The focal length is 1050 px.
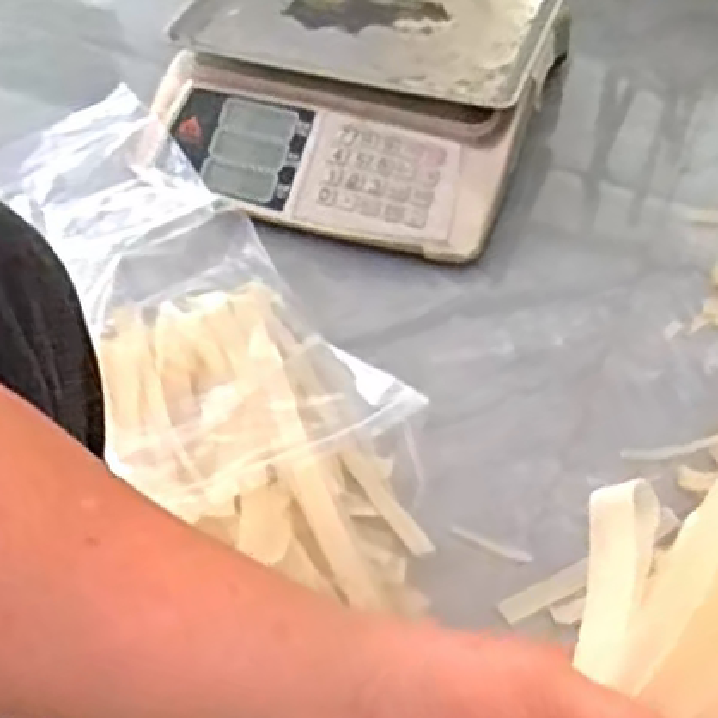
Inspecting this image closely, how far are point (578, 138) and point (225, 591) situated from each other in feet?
3.544

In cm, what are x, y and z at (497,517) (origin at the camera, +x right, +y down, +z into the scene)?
(10.2, 11.7, 77.5)

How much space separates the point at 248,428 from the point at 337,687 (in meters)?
0.377

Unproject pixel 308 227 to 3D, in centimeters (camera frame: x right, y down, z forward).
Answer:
(-4.5, -11.8, 94.2)

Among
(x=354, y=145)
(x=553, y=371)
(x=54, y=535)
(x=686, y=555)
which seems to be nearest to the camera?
(x=54, y=535)

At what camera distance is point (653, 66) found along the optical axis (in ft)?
3.984

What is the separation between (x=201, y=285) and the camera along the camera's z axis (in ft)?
2.712

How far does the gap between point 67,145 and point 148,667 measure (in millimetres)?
821

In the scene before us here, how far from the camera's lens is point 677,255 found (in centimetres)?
92.2

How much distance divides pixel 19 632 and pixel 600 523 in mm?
192

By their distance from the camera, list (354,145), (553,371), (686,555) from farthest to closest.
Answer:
1. (354,145)
2. (553,371)
3. (686,555)

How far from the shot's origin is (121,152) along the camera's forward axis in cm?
99.5

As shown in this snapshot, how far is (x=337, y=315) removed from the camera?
0.901m

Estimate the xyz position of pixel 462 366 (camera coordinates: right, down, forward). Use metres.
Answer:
(0.085, 0.006, 0.854)

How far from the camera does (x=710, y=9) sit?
116.4cm

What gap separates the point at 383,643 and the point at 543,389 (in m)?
0.530

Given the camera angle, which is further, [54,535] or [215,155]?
[215,155]

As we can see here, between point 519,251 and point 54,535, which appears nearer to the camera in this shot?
point 54,535

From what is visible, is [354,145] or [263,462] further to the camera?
[354,145]

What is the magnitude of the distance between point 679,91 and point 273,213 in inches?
21.72

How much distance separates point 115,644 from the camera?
28.8 centimetres

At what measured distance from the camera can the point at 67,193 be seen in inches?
38.82

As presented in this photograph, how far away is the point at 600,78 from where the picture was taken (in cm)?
123.7
